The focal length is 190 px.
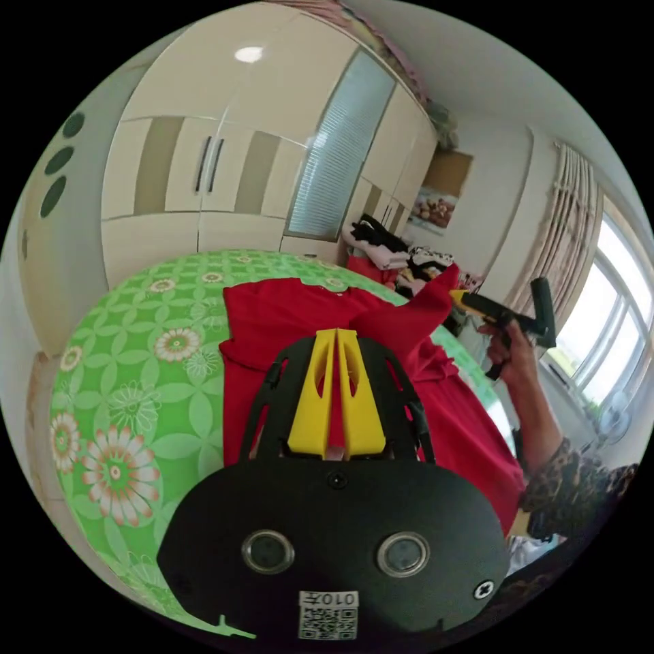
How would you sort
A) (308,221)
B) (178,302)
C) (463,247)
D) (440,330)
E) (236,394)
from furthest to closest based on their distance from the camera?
(463,247)
(308,221)
(440,330)
(178,302)
(236,394)

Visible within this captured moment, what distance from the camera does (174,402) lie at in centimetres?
20.5

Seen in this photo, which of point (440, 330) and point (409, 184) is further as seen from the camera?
point (409, 184)

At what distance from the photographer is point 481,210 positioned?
145.0cm

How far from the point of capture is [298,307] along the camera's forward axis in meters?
0.490

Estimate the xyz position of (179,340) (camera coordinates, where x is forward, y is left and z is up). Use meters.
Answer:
(0.287, 0.275, -0.013)

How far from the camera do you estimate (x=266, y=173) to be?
2.472ft

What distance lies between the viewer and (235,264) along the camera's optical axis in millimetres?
609

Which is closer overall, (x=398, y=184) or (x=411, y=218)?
(x=398, y=184)

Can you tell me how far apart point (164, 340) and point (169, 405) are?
5.57 inches

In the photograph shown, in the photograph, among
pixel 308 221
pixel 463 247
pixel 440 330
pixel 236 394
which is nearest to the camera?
pixel 236 394

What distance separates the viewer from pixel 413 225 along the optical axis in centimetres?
204.1

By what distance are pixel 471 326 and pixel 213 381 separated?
210.8 centimetres

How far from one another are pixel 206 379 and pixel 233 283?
0.337 meters

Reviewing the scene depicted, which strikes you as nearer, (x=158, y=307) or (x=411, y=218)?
(x=158, y=307)

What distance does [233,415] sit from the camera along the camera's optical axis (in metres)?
0.230

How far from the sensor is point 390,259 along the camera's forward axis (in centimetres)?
124.7

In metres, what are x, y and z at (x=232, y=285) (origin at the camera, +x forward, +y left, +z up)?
(0.491, 0.275, 0.136)

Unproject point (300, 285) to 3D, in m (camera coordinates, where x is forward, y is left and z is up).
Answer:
(0.594, 0.095, 0.156)

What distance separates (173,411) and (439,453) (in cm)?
42.2

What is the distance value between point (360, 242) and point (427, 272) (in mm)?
844

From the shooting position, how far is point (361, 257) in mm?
1340

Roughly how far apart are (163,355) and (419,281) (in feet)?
6.310
